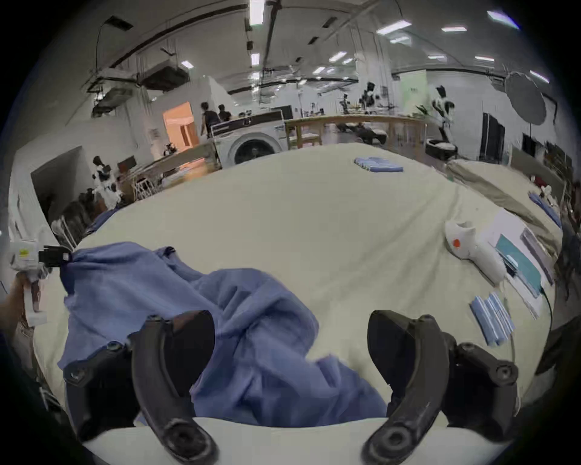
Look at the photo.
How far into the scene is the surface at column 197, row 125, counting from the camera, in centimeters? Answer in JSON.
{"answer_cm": 460.9}
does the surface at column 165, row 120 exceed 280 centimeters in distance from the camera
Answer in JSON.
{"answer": true}
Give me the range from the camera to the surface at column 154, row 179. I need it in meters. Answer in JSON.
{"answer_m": 1.339}
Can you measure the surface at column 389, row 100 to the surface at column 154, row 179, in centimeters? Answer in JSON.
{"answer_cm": 688.6}
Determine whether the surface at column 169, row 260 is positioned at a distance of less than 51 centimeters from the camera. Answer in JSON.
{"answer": true}
